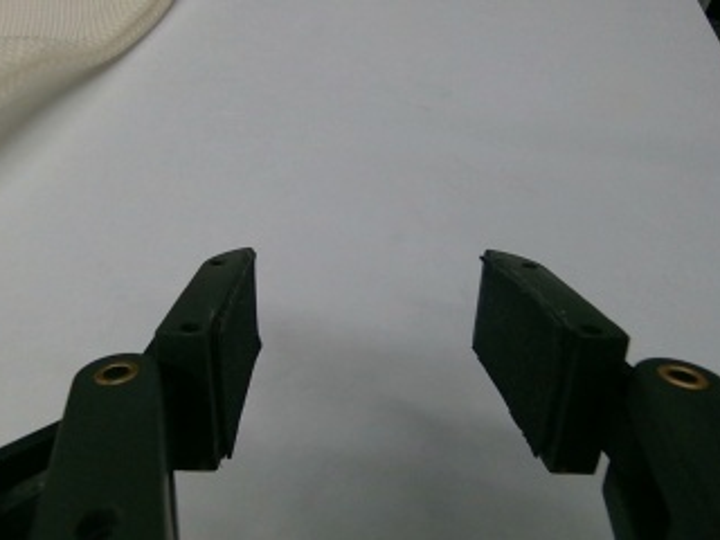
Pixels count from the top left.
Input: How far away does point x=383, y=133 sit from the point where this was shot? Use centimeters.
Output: 20.3 centimeters
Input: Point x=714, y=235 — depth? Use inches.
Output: 6.5 inches
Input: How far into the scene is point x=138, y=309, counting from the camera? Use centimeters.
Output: 15.0 centimeters
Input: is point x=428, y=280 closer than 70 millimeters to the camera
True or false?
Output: false
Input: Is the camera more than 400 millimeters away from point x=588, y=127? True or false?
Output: false
